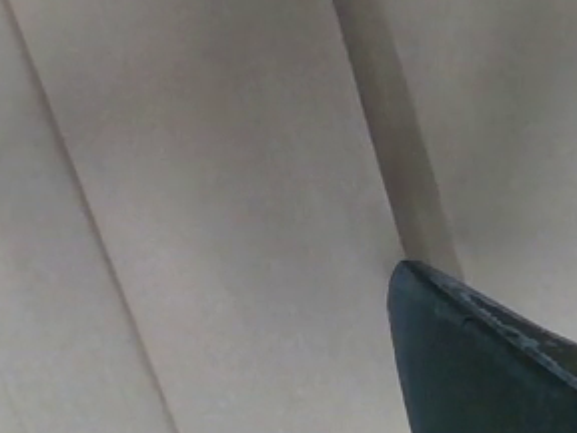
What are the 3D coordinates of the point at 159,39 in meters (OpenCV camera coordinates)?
(-0.024, -0.033, 0.159)

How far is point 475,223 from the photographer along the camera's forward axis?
0.551 feet

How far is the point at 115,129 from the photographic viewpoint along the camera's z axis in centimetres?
16.8

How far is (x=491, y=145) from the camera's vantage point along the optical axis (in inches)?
6.29

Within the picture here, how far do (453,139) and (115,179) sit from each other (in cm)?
6.6

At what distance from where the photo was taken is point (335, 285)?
6.93 inches

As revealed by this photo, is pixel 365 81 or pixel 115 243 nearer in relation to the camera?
pixel 365 81

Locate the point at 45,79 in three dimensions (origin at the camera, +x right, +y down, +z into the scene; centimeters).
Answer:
(-4.8, -2.7, 16.6)

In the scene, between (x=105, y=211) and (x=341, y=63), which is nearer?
(x=341, y=63)

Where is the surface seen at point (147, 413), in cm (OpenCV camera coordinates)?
(-3.2, 4.4, 19.6)

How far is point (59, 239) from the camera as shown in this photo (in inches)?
7.11

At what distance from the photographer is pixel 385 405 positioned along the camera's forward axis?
0.186m

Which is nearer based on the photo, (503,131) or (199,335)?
(503,131)

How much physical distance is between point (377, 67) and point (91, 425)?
0.350 ft

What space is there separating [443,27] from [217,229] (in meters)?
0.058

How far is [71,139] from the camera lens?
17.0cm

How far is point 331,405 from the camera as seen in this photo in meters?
0.188

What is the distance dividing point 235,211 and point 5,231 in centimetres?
5.2

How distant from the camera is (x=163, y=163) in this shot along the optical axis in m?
0.170

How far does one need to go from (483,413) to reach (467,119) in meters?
0.060
